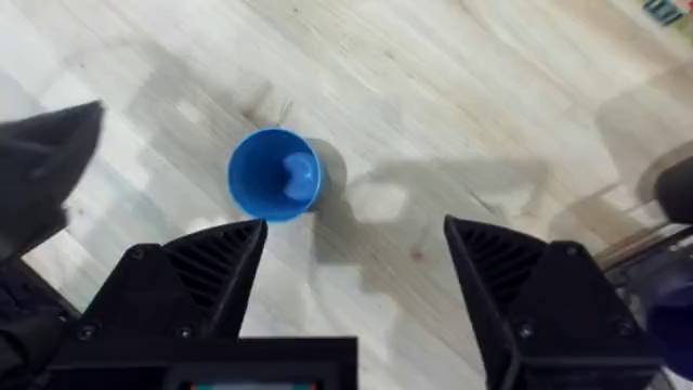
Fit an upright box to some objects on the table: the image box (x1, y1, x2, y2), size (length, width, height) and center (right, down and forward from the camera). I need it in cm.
- blue plastic cup: [227, 128, 323, 222], [7.9, 6.1, 9.4], [-6.3, -1.8, 37.8] cm

